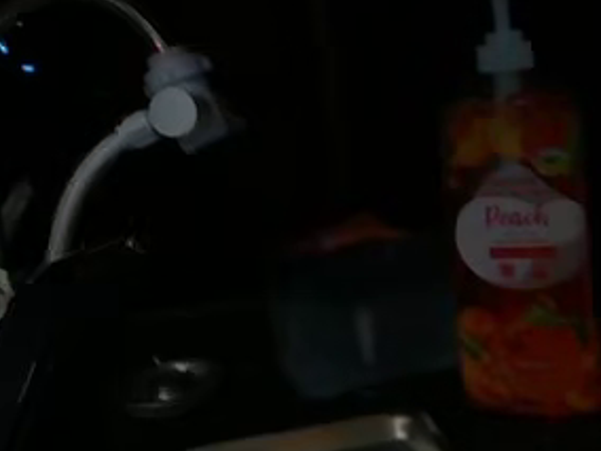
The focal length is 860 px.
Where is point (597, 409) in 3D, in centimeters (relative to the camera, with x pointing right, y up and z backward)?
(17.6, -10.8, -51.5)

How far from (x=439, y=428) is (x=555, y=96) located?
0.718 feet

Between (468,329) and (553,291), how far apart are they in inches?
2.32

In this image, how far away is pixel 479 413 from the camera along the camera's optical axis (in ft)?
1.808

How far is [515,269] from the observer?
0.497m

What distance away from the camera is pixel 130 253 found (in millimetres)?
100

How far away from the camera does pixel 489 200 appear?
49.2 centimetres

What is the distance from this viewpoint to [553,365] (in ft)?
1.674

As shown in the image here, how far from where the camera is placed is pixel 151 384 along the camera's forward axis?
0.606m

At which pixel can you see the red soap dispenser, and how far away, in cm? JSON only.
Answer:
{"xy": [517, 278], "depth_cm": 49.8}

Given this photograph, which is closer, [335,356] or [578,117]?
[578,117]

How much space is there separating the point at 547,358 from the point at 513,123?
14.1 centimetres

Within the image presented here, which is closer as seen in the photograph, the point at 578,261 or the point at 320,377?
the point at 578,261

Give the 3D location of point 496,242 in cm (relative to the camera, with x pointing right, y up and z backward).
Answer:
(11.3, -0.9, -49.7)

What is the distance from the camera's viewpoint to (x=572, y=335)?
1.652 ft

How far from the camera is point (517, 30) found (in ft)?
1.605

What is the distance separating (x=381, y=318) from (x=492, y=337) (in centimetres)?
9.4

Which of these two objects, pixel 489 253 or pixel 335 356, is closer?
pixel 489 253
